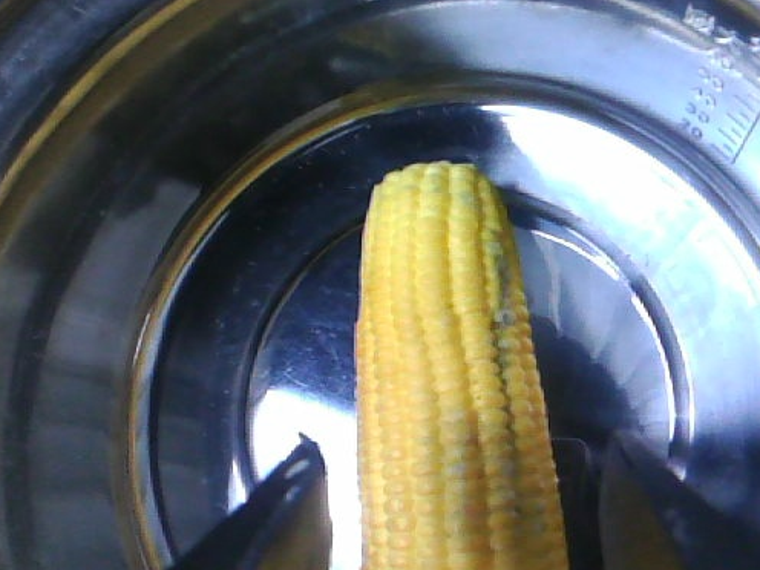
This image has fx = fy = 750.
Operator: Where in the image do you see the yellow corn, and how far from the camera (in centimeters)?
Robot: [448, 442], 16.4 centimeters
